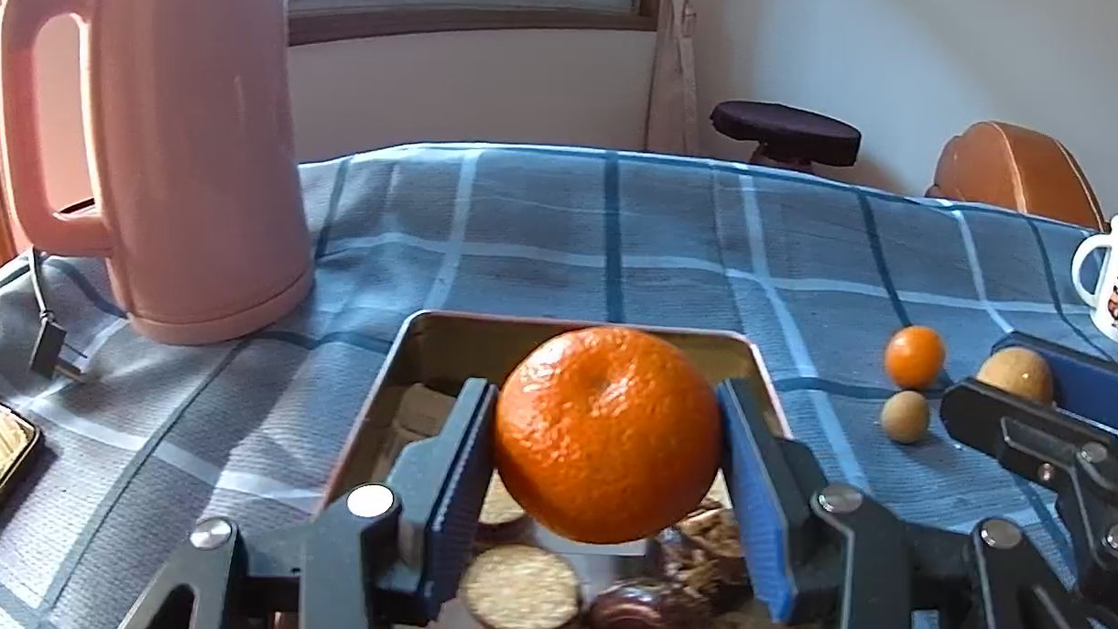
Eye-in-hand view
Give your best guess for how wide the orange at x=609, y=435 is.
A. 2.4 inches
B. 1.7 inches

B

